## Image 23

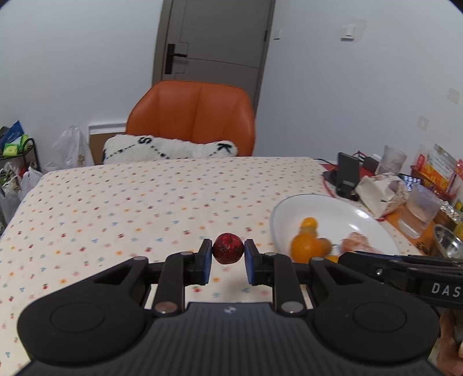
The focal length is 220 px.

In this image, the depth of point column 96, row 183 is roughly 35 cm.
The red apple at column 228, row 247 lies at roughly 14 cm from the camera.
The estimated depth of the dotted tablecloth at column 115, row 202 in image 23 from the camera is 31 cm.
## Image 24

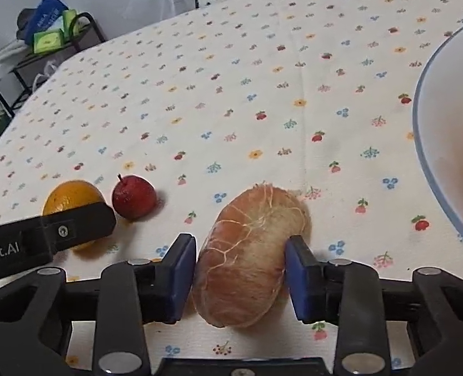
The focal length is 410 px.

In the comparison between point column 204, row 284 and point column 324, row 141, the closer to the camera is point column 204, row 284.
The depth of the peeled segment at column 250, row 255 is 13 cm.
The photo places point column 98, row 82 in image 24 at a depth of 40 cm.
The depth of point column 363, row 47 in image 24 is 27 cm.
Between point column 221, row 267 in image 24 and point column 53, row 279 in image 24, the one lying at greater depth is point column 221, row 267 in image 24.
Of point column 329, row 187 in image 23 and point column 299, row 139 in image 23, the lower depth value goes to point column 329, row 187 in image 23.
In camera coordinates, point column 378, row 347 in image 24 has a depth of 6 cm.
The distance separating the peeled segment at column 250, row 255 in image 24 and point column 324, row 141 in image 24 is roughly 11 cm.
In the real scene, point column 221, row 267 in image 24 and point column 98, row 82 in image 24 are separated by 33 cm, point to point.
